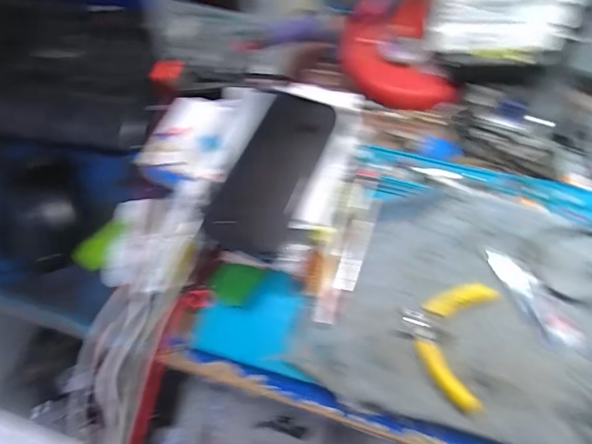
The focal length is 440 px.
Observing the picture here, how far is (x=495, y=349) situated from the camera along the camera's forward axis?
363mm

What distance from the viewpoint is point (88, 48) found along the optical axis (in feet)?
1.550

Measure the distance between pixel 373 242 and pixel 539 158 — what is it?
0.662 ft

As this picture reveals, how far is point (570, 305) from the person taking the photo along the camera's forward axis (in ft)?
1.235

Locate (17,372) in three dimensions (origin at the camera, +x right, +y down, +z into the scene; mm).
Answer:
(-305, 165, 464)

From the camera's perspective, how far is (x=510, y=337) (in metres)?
0.368

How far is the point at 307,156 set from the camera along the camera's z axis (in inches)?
15.10

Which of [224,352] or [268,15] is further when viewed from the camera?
[268,15]

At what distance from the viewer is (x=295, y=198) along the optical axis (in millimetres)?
372

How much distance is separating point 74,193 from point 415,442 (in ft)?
1.213

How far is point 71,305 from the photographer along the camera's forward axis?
393 millimetres

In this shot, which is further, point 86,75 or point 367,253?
point 86,75

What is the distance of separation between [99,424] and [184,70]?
0.353 metres

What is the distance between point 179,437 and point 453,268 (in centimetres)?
35.8

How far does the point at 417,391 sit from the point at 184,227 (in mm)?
246

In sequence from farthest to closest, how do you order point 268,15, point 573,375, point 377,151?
point 377,151 > point 268,15 > point 573,375

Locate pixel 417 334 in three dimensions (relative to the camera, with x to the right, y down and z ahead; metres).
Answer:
(0.101, 0.093, 0.364)

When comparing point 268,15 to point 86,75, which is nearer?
point 268,15

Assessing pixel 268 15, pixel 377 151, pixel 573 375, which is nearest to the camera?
pixel 573 375

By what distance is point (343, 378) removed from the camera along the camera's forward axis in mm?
349

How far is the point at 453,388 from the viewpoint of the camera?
341 mm

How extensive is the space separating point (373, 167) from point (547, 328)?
21.2 centimetres

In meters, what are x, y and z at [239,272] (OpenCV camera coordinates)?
(-0.050, 0.045, 0.385)
